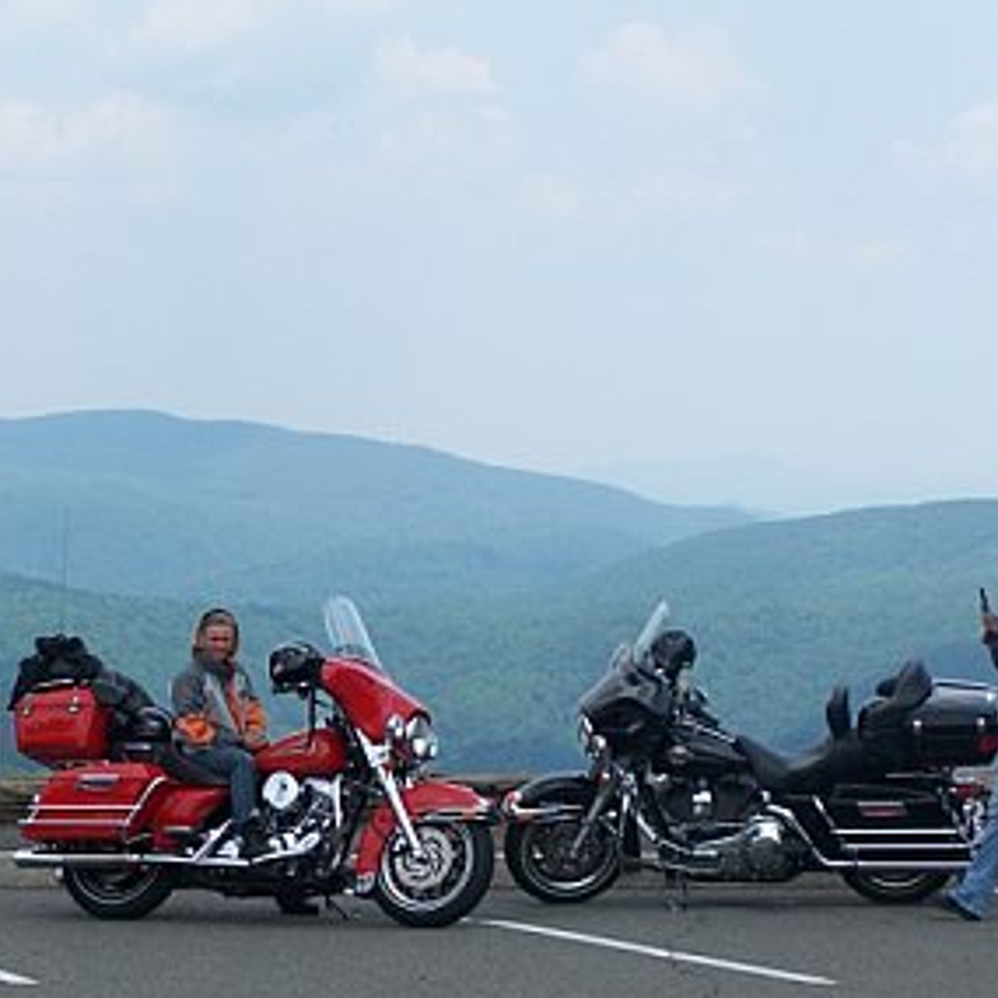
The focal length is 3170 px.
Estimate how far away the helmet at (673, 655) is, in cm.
1598.4
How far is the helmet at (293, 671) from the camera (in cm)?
1495.3
